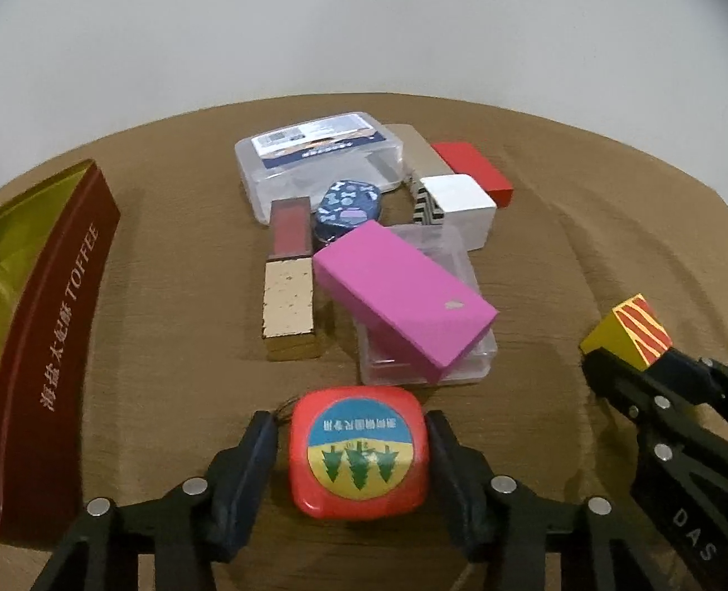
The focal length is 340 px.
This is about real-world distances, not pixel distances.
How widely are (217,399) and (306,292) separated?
55 millimetres

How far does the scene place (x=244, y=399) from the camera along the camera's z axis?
0.397ft

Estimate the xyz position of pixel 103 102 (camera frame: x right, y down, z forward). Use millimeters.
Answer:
(-305, -243, 274)

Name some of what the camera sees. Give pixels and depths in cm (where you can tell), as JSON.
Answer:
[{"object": "clear lidded box", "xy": [318, 154]}, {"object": "red block", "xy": [471, 168]}, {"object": "clear case", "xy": [473, 354]}, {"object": "white block", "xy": [457, 207], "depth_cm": 14.6}, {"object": "beige bar", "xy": [421, 151], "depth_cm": 19.9}, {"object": "blue patterned tin", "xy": [348, 213], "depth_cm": 15.4}]

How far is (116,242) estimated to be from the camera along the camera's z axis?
0.180 meters

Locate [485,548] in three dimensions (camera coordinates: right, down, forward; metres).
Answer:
(0.029, 0.056, 0.058)

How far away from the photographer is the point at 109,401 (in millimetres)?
116

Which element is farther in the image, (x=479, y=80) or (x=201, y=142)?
(x=479, y=80)

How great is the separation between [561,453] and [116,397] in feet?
0.617

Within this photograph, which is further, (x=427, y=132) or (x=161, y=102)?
(x=161, y=102)

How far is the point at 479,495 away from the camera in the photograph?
6.9 centimetres

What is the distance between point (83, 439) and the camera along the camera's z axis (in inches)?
4.06

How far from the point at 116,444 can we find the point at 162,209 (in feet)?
0.506

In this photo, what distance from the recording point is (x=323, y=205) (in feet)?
0.515

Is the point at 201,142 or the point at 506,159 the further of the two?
the point at 201,142

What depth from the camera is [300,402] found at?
10.6 cm

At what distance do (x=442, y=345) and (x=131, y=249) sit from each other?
7.37 inches

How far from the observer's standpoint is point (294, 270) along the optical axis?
13.5 cm
